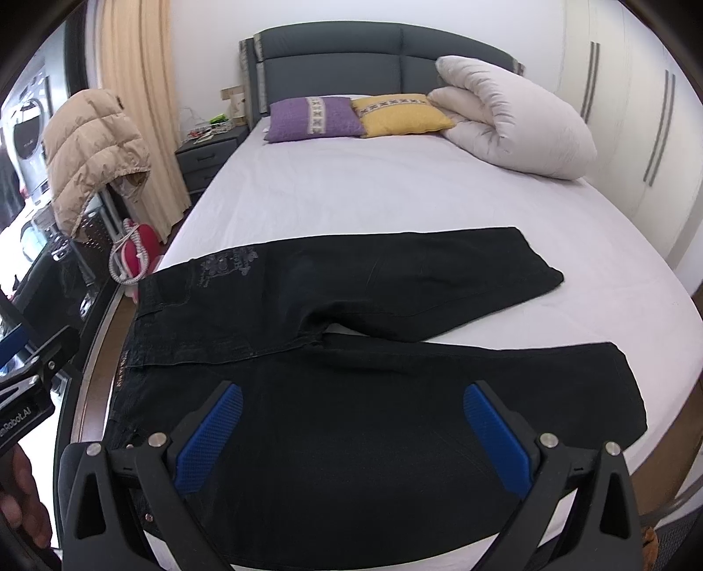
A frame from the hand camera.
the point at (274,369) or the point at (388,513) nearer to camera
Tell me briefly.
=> It looks like the point at (388,513) is nearer.
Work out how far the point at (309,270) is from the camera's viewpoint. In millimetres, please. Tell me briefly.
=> I'd estimate 392 mm.
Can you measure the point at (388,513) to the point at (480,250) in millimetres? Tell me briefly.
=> Somewhere around 438 mm.
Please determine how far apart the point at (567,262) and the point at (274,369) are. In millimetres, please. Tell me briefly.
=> About 626 mm.
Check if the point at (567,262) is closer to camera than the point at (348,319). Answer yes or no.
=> No
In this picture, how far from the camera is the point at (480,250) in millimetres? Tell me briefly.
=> The point at (480,250) sits about 446 mm away.
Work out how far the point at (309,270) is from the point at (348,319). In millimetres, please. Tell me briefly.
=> 101 mm
